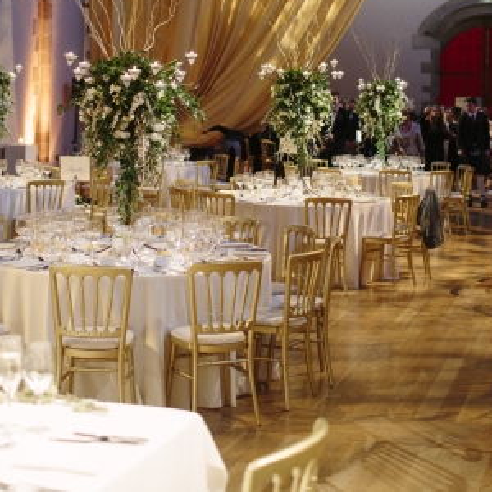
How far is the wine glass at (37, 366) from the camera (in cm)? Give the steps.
Endpoints: (39, 341), (39, 399)
Real size: about 14.4 cm
Apparent size = 399 - 341 = 58 px
Focal length: about 1100 px
Distance = focal length * real size / apparent size = 1100 * 14.4 / 58 = 273.1 cm
